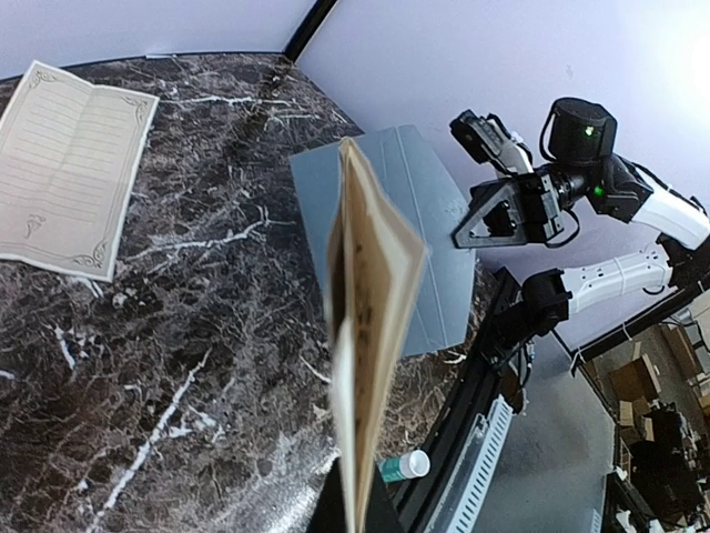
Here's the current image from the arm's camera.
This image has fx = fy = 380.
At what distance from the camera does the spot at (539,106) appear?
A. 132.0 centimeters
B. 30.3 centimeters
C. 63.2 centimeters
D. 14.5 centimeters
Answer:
C. 63.2 centimeters
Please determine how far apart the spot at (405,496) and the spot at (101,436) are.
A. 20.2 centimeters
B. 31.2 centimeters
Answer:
B. 31.2 centimeters
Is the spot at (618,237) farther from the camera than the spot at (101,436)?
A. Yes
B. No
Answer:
A. Yes
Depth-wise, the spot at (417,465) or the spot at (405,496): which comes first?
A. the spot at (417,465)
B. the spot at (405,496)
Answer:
A. the spot at (417,465)
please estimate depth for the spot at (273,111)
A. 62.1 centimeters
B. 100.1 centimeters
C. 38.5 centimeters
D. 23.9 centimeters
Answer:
A. 62.1 centimeters
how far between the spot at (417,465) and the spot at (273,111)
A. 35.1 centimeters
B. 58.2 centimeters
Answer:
B. 58.2 centimeters
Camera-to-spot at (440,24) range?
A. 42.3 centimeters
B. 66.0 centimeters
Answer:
B. 66.0 centimeters
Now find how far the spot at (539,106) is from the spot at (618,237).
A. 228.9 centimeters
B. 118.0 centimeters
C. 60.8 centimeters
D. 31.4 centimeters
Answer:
D. 31.4 centimeters
